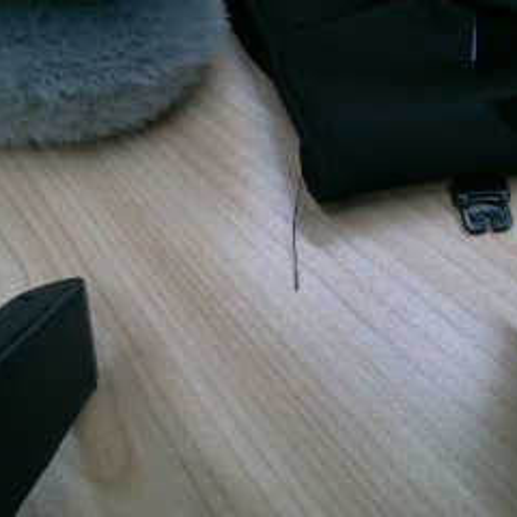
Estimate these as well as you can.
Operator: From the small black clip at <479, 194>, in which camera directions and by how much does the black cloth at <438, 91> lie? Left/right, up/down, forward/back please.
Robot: 0.3 in to the left / 1.1 in up / 0.2 in forward
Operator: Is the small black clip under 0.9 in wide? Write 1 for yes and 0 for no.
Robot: 1
